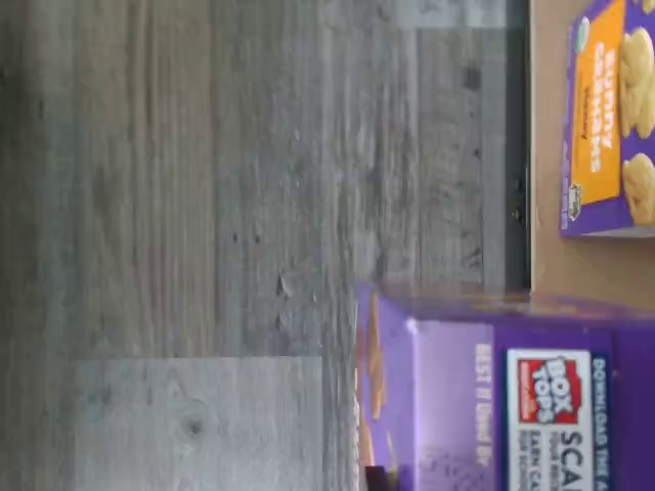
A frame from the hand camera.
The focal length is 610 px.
How far does the camera sit from the point at (393, 226)? (Unit: meters) Format: JSON Answer: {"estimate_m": 0.468}
From the camera, how far is the point at (223, 57)? (Unit: meters) Format: JSON Answer: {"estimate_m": 0.468}
How long would a straight line from the point at (402, 194) to the point at (223, 57) be? (Unit: meters) Format: JSON Answer: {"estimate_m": 0.170}
